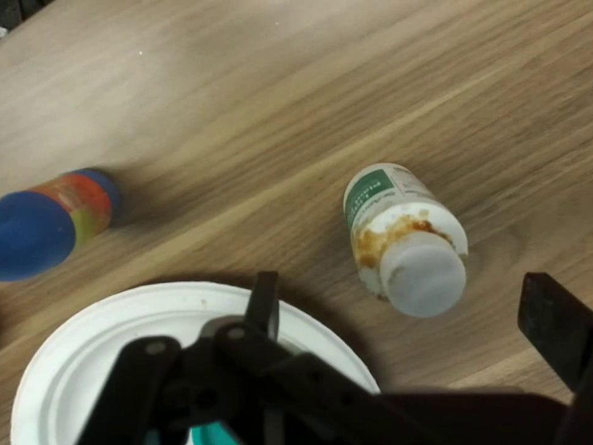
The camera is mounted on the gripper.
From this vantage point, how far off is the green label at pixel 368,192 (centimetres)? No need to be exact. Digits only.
19
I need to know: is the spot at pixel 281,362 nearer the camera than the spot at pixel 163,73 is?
yes
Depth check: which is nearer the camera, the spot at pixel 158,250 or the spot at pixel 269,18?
spot at pixel 269,18
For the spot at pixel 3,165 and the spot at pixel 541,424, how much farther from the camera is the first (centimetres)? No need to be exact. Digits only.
15
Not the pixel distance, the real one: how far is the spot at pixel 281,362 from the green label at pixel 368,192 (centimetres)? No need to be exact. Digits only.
11
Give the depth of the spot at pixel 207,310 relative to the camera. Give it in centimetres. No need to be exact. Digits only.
24
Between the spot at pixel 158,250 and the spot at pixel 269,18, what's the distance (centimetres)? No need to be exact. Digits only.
13
